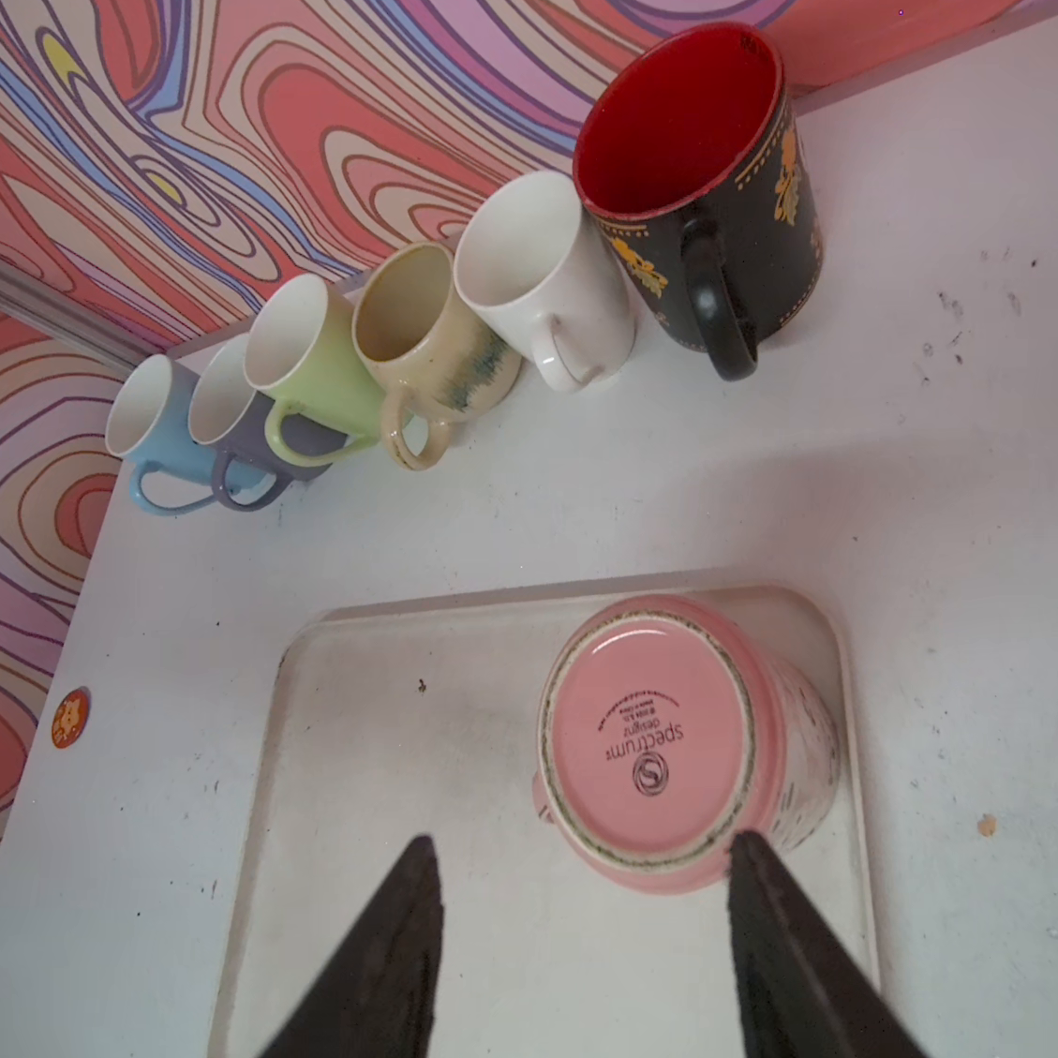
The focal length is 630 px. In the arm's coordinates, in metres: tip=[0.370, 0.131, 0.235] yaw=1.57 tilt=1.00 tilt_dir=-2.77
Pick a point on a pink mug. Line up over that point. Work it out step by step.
Pink mug: at (687, 747)
Going straight down, the gripper lands at: (814, 834)
Gap right in the image ≈ -0.015 m
Gap up in the image ≈ 0.025 m
Image right, in the arm's axes = (cos(yaw), sin(yaw)) = (cos(1.57), sin(1.57)) = (0.001, 1.000)
Image up, in the arm's axes = (-sin(yaw), cos(yaw)) = (-1.000, 0.001)
Move = gap right × image right + gap up × image up = -0.015 × (0.001, 1.000) + 0.025 × (-1.000, 0.001) = (-0.025, -0.015) m
Goal = tip + move = (0.370, 0.131) + (-0.025, -0.015) = (0.345, 0.116) m
Distance to move = √((-0.025)² + (-0.015)²) = 0.029 m
Lined up to begin with (within 0.02 m)? 0.029 ≥ 0.02, so no
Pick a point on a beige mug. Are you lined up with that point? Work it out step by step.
Beige mug: at (443, 364)
Going straight down, the gripper lands at: (814, 834)
Gap right in the image ≈ -0.162 m
Gap up in the image ≈ 0.239 m
Image right, in the arm's axes = (cos(yaw), sin(yaw)) = (cos(1.57), sin(1.57)) = (0.001, 1.000)
Image up, in the arm's axes = (-sin(yaw), cos(yaw)) = (-1.000, 0.001)
Move = gap right × image right + gap up × image up = -0.162 × (0.001, 1.000) + 0.239 × (-1.000, 0.001) = (-0.239, -0.162) m
Goal = tip + move = (0.370, 0.131) + (-0.239, -0.162) = (0.131, -0.031) m
Distance to move = √((-0.239)² + (-0.162)²) = 0.289 m
Lined up (within 0.02 m)? 0.289 ≥ 0.02, so no
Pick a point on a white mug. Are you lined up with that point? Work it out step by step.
White mug: at (518, 243)
Going straight down, the gripper lands at: (814, 834)
Gap right in the image ≈ -0.102 m
Gap up in the image ≈ 0.287 m
Image right, in the arm's axes = (cos(yaw), sin(yaw)) = (cos(1.57), sin(1.57)) = (0.001, 1.000)
Image up, in the arm's axes = (-sin(yaw), cos(yaw)) = (-1.000, 0.001)
Move = gap right × image right + gap up × image up = -0.102 × (0.001, 1.000) + 0.287 × (-1.000, 0.001) = (-0.287, -0.102) m
Goal = tip + move = (0.370, 0.131) + (-0.287, -0.102) = (0.083, 0.029) m
Distance to move = √((-0.287)² + (-0.102)²) = 0.305 m
Lined up (within 0.02 m)? 0.305 ≥ 0.02, so no
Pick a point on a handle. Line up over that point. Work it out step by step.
Handle: at (724, 325)
Going straight down, the gripper lands at: (814, 834)
Gap right in the image ≈ 0.007 m, ignoring height (the point only appears left of the landing spot because of the viewpoint)
Gap up in the image ≈ 0.189 m
Image right, in the arm's axes = (cos(yaw), sin(yaw)) = (cos(1.57), sin(1.57)) = (0.001, 1.000)
Image up, in the arm's axes = (-sin(yaw), cos(yaw)) = (-1.000, 0.001)
Move = gap right × image right + gap up × image up = 0.007 × (0.001, 1.000) + 0.189 × (-1.000, 0.001) = (-0.189, 0.007) m
Goal = tip + move = (0.370, 0.131) + (-0.189, 0.007) = (0.181, 0.138) m
Distance to move = √((-0.189)² + 0.007²) = 0.189 m
Lined up to begin with (within 0.02 m)? 0.189 ≥ 0.02, so no
